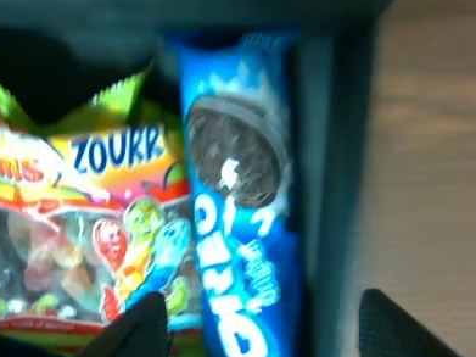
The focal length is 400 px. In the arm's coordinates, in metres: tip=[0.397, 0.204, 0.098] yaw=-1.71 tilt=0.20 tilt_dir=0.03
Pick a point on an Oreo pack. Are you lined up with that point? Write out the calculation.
Oreo pack: at (235, 222)
Spot straight below the gripper: (264, 225)
Error right in the picture ≈ -0.011 m
Error up in the picture ≈ 0.001 m
Picture right, in the arm's axes = (cos(yaw), sin(yaw)) = (cos(-1.71), sin(-1.71)) = (-0.139, -0.990)
Picture up, in the arm's axes = (-sin(yaw), cos(yaw)) = (0.990, -0.139)
Move = error right × picture right + error up × picture up = -0.011 × (-0.139, -0.990) + 0.001 × (0.990, -0.139) = (0.003, 0.011) m
New position = tip + move = (0.397, 0.204) + (0.003, 0.011) = (0.400, 0.215) m
Length of the move = √(0.003² + 0.011²) = 0.011 m
Lined up (within 0.02 m)? 0.011 < 0.02, so yes
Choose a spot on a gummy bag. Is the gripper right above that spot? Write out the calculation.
Gummy bag: at (55, 222)
Spot straight below the gripper: (264, 225)
Error right in the picture ≈ -0.088 m
Error up in the picture ≈ -0.001 m
Picture right, in the arm's axes = (cos(yaw), sin(yaw)) = (cos(-1.71), sin(-1.71)) = (-0.139, -0.990)
Picture up, in the arm's axes = (-sin(yaw), cos(yaw)) = (0.990, -0.139)
Move = error right × picture right + error up × picture up = -0.088 × (-0.139, -0.990) + (-0.001) × (0.990, -0.139) = (0.011, 0.087) m
New position = tip + move = (0.397, 0.204) + (0.011, 0.087) = (0.408, 0.291) m
Length of the move = √(0.011² + 0.087²) = 0.088 m
Lined up (within 0.02 m)? 0.088 ≥ 0.02, so no
